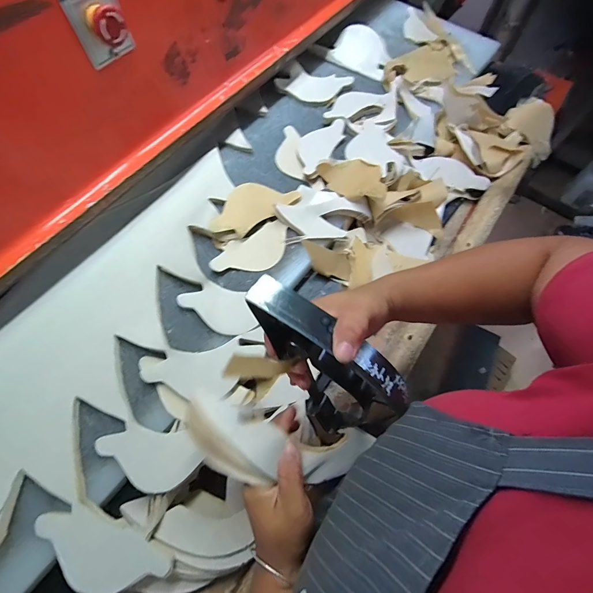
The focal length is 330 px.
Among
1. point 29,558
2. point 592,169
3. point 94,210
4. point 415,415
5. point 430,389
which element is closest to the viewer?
point 415,415

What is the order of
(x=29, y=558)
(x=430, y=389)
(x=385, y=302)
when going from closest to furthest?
(x=385, y=302) < (x=29, y=558) < (x=430, y=389)

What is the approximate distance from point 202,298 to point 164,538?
303mm

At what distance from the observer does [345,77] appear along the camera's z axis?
0.709m

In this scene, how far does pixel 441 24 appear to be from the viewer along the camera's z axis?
83.0 centimetres

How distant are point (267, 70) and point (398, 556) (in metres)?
0.724

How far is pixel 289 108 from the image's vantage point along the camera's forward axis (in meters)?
0.688

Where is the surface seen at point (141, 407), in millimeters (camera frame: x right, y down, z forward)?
(-213, 152, 449)

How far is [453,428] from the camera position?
23.0 centimetres

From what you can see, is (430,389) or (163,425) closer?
(163,425)

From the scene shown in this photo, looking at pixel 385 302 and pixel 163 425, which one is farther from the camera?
pixel 163 425

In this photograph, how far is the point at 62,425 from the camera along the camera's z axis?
0.428 meters

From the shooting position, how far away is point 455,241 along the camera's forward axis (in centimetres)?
56.5

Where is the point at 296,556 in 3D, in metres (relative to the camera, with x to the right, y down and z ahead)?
(0.000, 0.229, 0.288)

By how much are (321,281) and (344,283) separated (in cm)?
4.4

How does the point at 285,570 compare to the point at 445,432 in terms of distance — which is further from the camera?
the point at 285,570

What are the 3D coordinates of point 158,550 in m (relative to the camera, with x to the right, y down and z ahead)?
(-0.156, 0.287, 0.370)

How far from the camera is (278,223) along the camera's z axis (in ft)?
1.857

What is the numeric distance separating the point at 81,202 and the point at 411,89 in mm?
673

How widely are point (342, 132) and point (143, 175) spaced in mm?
384

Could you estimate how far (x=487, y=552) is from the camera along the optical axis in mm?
176

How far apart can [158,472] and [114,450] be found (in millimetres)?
64

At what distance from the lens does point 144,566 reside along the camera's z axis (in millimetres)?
360
